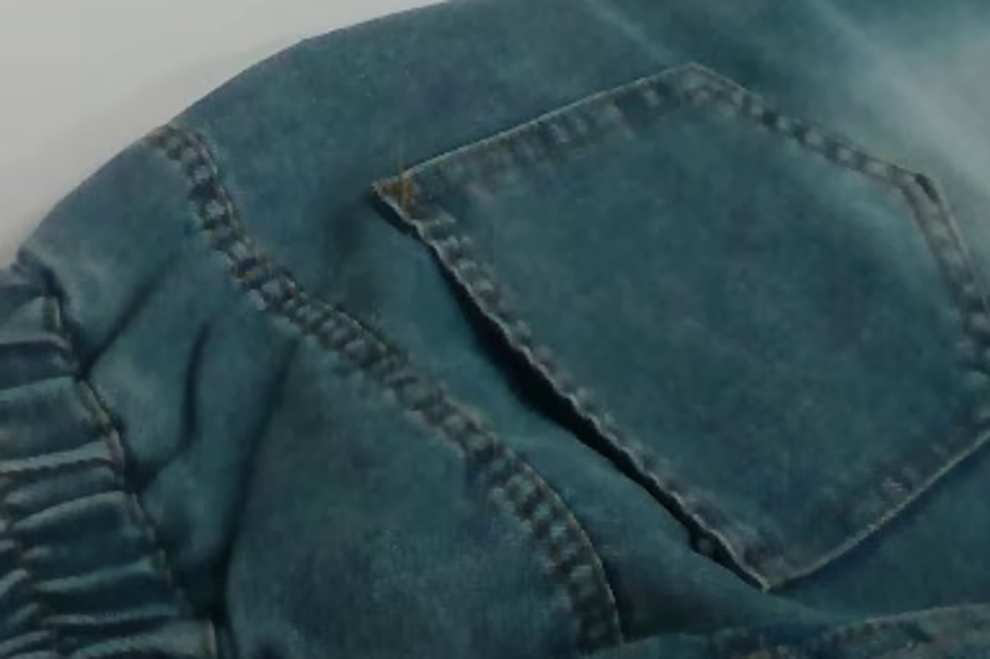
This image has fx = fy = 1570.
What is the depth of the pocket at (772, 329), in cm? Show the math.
Real span ≈ 13.3 cm
Edge pixels: (584, 101), (912, 497)
Span in the image = √((912 − 584)² + (497 − 101)²) = 514 px
Depth = focal length × real span ÷ span in the image = 1570 × 13.3 ÷ 514 = 40.6 cm
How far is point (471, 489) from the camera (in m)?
0.31
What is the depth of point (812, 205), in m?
0.43
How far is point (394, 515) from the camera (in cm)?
30.8
